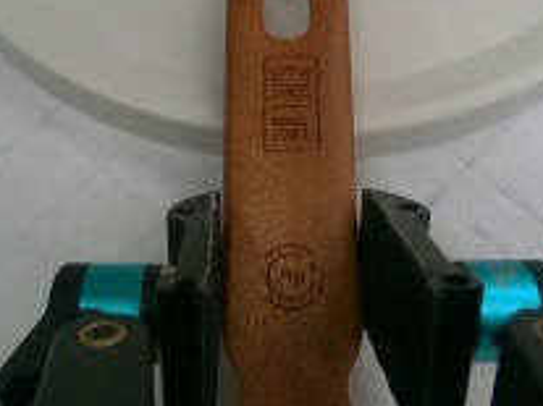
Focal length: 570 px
Q: How far into the scene is the wooden spatula at (292, 234), counting from the camera? Give it in cm. Roughly is fine. Just the number.
A: 9
Q: How far does the camera sit from the spot at (491, 174)? Give it in cm. Roughly is fine. Just the number.
A: 13
Q: Estimate how far from the lens the spot at (510, 74) is. Give it in cm. Roughly is fine. Just the number.
A: 12
Q: Assess if the spot at (468, 223) is at a larger distance from the camera than the spot at (195, 286).
A: yes
Q: Check the photo: how much farther is the spot at (132, 229) than the spot at (468, 344)? Give it in cm. Roughly is fine. Just the number.
A: 5
Q: Estimate the true distance between the wooden spatula at (292, 234) and the spot at (468, 344). Give it in cm. Roughly is fine. Just the number.
A: 3
